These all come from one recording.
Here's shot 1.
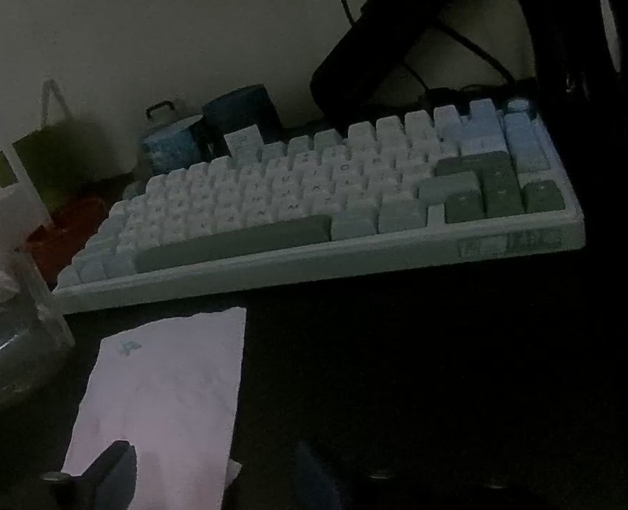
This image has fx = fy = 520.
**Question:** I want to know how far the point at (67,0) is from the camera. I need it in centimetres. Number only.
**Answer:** 52.3

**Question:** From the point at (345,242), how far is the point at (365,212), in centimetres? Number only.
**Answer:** 1.9

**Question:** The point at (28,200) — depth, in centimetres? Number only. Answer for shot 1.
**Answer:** 42.0

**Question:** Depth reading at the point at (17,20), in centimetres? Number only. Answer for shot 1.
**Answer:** 54.6

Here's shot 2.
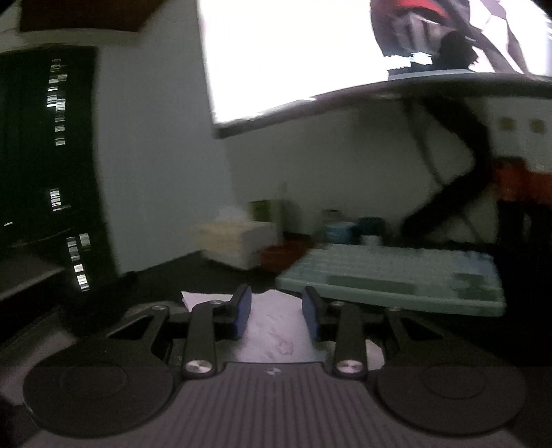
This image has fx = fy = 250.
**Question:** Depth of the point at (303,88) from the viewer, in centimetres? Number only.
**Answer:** 33.4

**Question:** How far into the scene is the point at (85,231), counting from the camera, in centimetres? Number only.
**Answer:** 104.1

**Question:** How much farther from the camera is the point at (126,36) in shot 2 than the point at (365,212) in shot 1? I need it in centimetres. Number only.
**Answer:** 73.8

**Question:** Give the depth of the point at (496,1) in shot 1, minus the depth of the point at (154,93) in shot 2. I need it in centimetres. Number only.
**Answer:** -59.2

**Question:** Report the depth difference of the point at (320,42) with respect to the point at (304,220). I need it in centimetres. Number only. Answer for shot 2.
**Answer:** -41.6

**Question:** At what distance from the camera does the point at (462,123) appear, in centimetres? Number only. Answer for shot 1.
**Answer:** 30.9

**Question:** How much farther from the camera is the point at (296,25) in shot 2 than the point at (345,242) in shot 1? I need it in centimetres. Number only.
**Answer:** 4.8

